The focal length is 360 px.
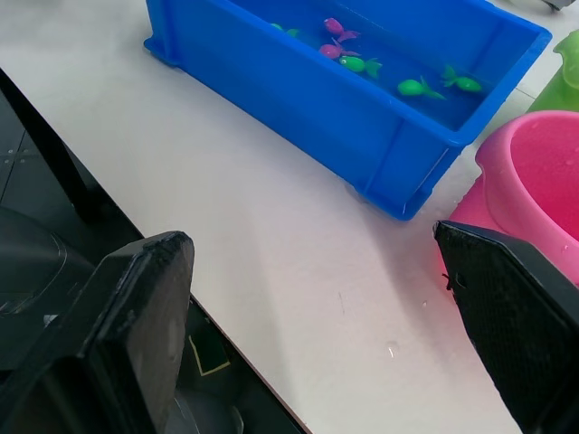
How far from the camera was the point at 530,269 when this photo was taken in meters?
0.065

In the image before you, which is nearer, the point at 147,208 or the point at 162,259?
the point at 162,259

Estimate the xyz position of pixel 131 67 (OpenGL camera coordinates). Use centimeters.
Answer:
(-14.6, 13.6, -32.8)

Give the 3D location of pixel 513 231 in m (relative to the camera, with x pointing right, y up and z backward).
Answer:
(0.114, -0.009, -0.179)

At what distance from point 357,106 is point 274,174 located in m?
0.084

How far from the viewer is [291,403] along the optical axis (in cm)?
19.2

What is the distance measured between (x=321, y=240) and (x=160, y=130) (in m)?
0.159

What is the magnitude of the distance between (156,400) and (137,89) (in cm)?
30.6

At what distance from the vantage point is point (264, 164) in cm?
27.9

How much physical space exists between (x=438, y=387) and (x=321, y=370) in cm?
6.7

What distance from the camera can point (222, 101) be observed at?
12.35 inches

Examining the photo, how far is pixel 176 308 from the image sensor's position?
0.263 ft

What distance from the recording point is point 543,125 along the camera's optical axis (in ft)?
0.664

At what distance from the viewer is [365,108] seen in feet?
0.719

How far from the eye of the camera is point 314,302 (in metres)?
0.224

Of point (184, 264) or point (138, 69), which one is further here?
point (138, 69)

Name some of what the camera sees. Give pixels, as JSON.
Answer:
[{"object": "pink bucket", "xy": [533, 181]}]

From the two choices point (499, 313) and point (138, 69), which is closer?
point (499, 313)
